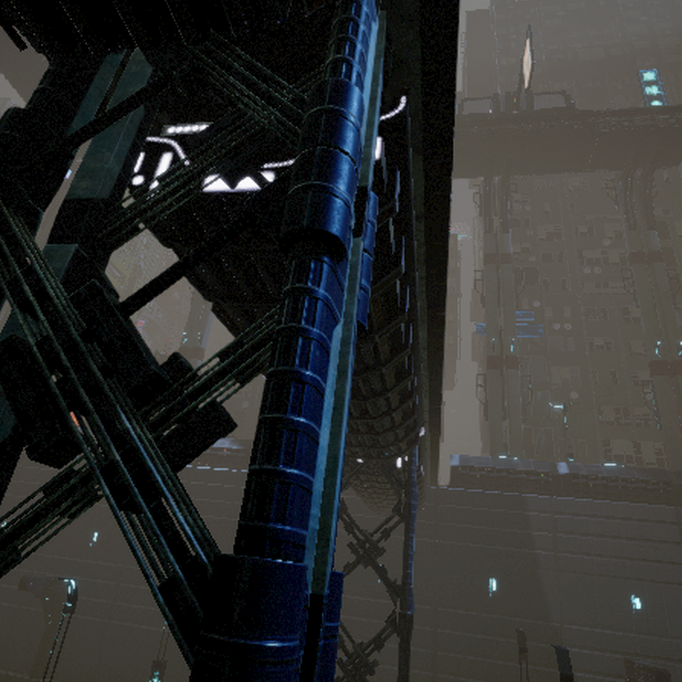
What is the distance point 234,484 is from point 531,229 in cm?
3504

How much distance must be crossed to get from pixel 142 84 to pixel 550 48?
2819 inches

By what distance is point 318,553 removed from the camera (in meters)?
2.83

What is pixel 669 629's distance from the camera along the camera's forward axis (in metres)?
23.6

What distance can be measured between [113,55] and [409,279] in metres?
5.41

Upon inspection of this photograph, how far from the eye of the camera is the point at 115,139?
4.86 m

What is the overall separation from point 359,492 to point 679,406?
77.1ft

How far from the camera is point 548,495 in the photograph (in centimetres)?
2720

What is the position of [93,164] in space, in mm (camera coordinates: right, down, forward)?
(-2443, -1747, 4743)

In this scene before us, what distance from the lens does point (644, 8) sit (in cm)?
5938

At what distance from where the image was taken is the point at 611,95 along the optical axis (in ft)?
176

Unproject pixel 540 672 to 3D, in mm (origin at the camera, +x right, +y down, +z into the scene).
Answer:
(9396, 15588, 23496)

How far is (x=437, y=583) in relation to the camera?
85.9ft

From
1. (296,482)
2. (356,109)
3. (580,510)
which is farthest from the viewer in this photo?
(580,510)

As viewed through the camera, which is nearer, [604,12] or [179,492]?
[179,492]

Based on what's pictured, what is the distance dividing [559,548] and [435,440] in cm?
1146

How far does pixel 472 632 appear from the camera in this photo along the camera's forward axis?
81.4 ft

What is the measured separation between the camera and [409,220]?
720 cm

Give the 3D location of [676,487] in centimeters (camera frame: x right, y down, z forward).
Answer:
(1784, 779, 2647)

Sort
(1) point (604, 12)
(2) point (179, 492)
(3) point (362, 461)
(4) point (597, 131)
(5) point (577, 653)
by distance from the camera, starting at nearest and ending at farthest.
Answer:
(2) point (179, 492) → (3) point (362, 461) → (5) point (577, 653) → (4) point (597, 131) → (1) point (604, 12)

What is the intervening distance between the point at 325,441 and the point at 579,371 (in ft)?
142

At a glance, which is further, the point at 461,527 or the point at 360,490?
the point at 461,527
